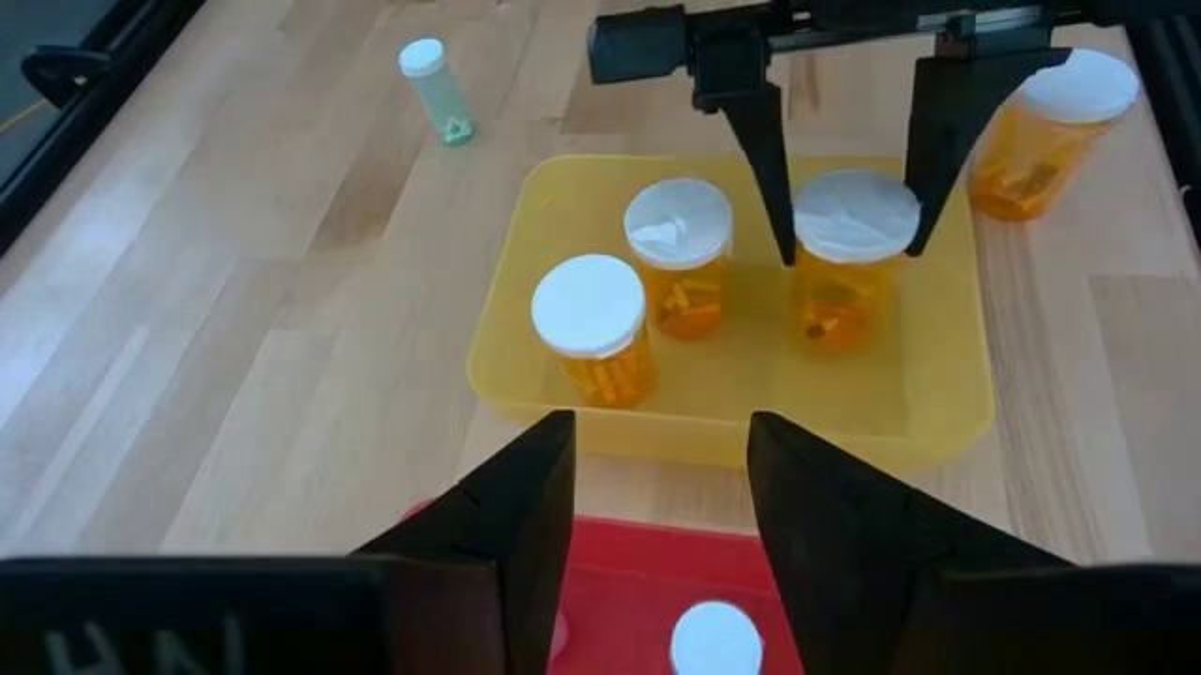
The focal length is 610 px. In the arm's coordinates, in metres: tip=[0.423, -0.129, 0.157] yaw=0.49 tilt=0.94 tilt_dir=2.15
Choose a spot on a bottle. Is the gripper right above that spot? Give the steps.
Bottle: at (423, 57)
Spot straight below the gripper: (682, 613)
Gap right in the image ≈ -0.127 m
Gap up in the image ≈ 0.290 m
Image right, in the arm's axes = (cos(yaw), sin(yaw)) = (cos(0.49), sin(0.49)) = (0.882, 0.471)
Image up, in the arm's axes = (-sin(yaw), cos(yaw)) = (-0.471, 0.882)
Move = gap right * image right + gap up * image up = -0.127 * (0.882, 0.471) + 0.290 * (-0.471, 0.882) = (-0.249, 0.196) m
Goal = tip + move = (0.423, -0.129) + (-0.249, 0.196) = (0.174, 0.067) m
Distance to move = sqrt((-0.249)^2 + 0.196^2) = 0.317 m
Lined up (within 0.02 m)? 0.317 >= 0.02, so no
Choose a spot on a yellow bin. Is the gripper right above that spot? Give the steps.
Yellow bin: at (894, 400)
Spot straight below the gripper: (682, 613)
Gap right in the image ≈ 0.100 m
Gap up in the image ≈ 0.084 m
Image right, in the arm's axes = (cos(yaw), sin(yaw)) = (cos(0.49), sin(0.49)) = (0.882, 0.471)
Image up, in the arm's axes = (-sin(yaw), cos(yaw)) = (-0.471, 0.882)
Move = gap right * image right + gap up * image up = 0.100 * (0.882, 0.471) + 0.084 * (-0.471, 0.882) = (0.049, 0.121) m
Goal = tip + move = (0.423, -0.129) + (0.049, 0.121) = (0.472, -0.008) m
Distance to move = sqrt(0.049^2 + 0.121^2) = 0.131 m
Lined up (within 0.02 m)? 0.131 >= 0.02, so no
